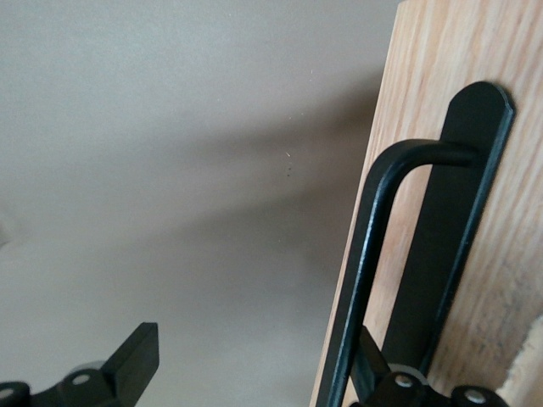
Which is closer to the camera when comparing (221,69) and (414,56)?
(414,56)

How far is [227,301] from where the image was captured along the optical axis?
1.377 ft

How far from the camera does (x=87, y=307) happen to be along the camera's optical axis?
1.284 feet

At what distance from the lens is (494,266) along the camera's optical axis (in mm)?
117

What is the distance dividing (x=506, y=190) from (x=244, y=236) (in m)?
0.302

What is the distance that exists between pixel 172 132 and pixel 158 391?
358 mm

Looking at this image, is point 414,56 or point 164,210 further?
point 164,210

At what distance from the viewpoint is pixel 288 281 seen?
0.423 metres

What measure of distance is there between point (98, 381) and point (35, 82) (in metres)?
0.311

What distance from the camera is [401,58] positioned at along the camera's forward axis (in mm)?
177

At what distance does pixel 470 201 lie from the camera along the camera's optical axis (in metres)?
0.123

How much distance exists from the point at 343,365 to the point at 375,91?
30.4 centimetres

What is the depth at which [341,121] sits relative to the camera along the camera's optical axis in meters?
0.357

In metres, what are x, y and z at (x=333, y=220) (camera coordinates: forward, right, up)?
(0.400, 0.073, -0.014)

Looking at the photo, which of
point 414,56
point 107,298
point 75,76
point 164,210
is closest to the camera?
point 414,56

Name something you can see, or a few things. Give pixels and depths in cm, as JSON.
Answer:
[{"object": "thin black bar handle", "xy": [366, 253], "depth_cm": 11.3}]

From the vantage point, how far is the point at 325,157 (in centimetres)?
37.0

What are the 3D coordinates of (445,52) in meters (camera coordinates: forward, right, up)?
(0.145, 0.076, 0.069)
